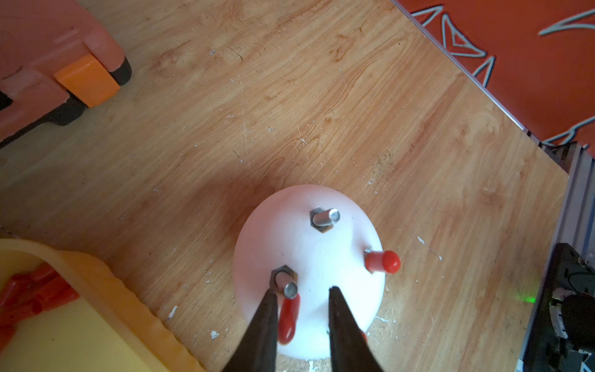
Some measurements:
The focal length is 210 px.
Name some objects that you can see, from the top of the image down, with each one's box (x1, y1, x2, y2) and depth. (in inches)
white round disc: [233, 185, 385, 360], 5.1 in
metal bolt: [311, 208, 340, 227], 4.3 in
red plastic cap: [365, 251, 401, 274], 4.3 in
metal bolt: [275, 271, 298, 299], 4.3 in
red plastic cap: [41, 286, 80, 311], 6.7 in
red plastic cap: [278, 294, 301, 345], 4.0 in

